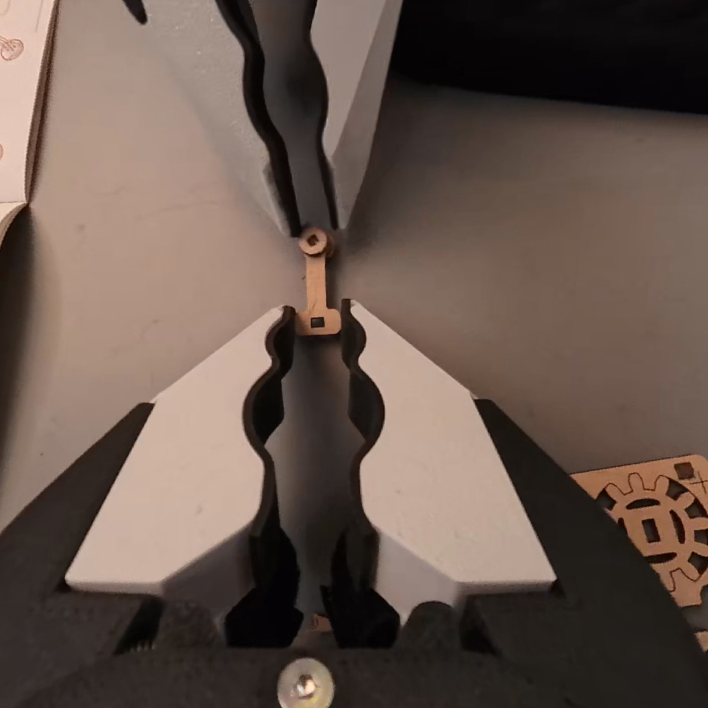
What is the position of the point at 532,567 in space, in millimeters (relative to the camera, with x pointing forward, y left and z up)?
(67, -24, -29)

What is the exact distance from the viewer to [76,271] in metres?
0.165

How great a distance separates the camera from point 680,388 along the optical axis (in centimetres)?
14.6

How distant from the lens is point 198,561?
2.57 inches

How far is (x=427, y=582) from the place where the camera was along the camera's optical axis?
0.067 m

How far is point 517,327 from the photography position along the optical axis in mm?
152

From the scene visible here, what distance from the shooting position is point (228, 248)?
16.3 cm

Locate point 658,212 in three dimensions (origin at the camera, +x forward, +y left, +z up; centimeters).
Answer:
(15.6, -9.3, 4.4)

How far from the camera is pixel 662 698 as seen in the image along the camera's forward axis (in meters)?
0.055

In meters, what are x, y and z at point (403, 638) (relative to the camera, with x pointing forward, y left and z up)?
(0.058, -0.006, -0.034)

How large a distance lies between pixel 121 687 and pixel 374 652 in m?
0.027

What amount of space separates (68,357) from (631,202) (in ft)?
0.626

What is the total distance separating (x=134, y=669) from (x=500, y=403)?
12.0 centimetres

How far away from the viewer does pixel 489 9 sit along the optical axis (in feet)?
0.497

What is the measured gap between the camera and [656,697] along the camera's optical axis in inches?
2.17
